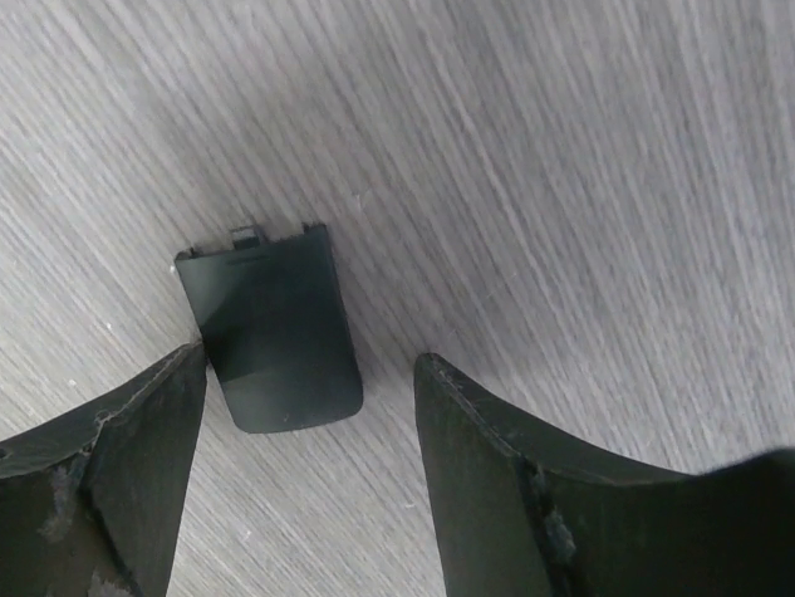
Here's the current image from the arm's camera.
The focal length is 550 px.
Verify: TCP axis passes within 50 millimetres of the dark grey battery. Format: JSON
Answer: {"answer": true}
What is the depth gap between the gripper fingertips and the dark grey battery, along the approach direction only in mm? A rough figure will do. Format: JSON
Answer: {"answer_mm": 7}
